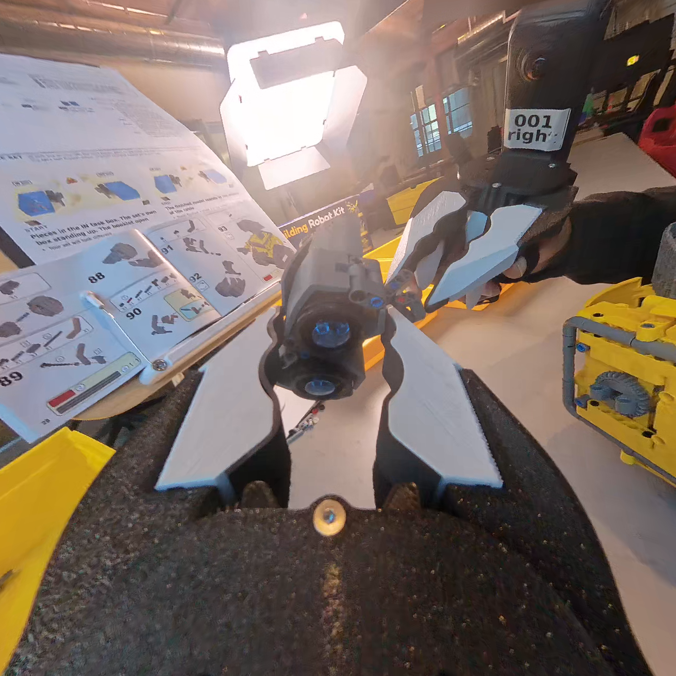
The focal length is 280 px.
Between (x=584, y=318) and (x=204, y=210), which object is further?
(x=204, y=210)

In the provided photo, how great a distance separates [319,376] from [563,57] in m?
0.220

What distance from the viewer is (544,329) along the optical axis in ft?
1.230

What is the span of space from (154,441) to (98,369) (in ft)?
0.797

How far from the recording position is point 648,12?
374.0 centimetres

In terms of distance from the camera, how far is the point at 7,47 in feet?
6.739

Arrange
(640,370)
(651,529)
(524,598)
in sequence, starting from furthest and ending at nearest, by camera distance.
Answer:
(651,529), (640,370), (524,598)

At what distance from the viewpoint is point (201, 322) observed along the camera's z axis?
30.1 cm

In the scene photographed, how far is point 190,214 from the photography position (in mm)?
366

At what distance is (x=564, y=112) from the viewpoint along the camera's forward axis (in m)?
0.180

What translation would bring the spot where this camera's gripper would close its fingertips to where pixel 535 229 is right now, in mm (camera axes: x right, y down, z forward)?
(118, -51, 17)

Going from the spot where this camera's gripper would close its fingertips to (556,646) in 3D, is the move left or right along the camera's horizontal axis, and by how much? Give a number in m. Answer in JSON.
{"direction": "right", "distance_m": 0.030}

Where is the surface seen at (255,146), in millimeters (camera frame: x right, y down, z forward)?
(-186, -431, 637)

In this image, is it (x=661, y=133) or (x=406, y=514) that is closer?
(x=406, y=514)

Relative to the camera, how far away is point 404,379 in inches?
3.58

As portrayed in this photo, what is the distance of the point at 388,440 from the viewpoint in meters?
0.075

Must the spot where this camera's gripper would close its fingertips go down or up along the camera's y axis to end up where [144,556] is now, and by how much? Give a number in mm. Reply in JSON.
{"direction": "down", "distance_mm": 52}

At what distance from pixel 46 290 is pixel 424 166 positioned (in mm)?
5062

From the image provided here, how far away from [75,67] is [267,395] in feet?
2.046

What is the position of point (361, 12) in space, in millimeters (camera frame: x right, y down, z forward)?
(275, -3873, 3379)

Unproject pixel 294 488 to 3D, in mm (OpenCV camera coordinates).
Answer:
(-46, 157, 297)

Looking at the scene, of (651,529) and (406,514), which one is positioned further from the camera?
(651,529)

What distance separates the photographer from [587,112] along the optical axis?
10.636ft

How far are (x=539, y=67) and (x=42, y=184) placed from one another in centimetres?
42.5

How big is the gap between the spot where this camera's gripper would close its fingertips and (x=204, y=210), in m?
0.331

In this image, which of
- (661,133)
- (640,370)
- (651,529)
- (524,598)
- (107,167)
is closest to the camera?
(524,598)

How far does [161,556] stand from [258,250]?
0.403 metres
